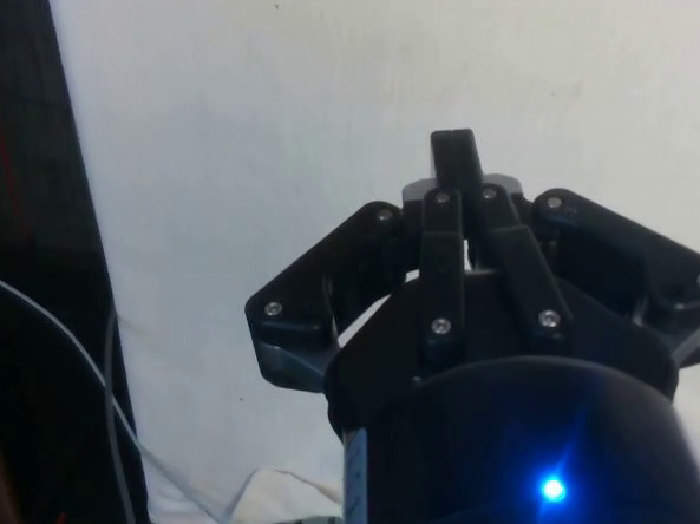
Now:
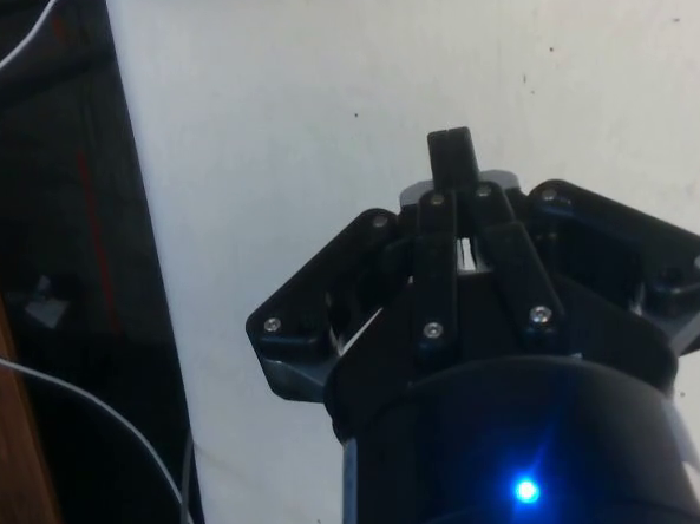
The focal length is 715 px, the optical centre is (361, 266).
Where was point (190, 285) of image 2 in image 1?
[113, 168]
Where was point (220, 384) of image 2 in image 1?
[144, 267]
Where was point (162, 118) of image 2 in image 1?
out of view
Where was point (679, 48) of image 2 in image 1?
out of view
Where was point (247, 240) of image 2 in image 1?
[169, 124]
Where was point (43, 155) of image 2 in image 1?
out of view
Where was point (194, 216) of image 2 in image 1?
[116, 99]
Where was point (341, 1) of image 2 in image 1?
out of view
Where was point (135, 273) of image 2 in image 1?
[44, 176]
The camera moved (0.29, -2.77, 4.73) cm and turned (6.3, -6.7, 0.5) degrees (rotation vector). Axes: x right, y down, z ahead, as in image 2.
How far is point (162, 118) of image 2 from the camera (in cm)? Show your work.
Match in image 1: out of view, so can't triangulate
Depth by eye ≈ 53.4 cm
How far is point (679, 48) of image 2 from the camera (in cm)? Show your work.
Match in image 1: out of view, so can't triangulate
Depth by eye ≈ 44.6 cm
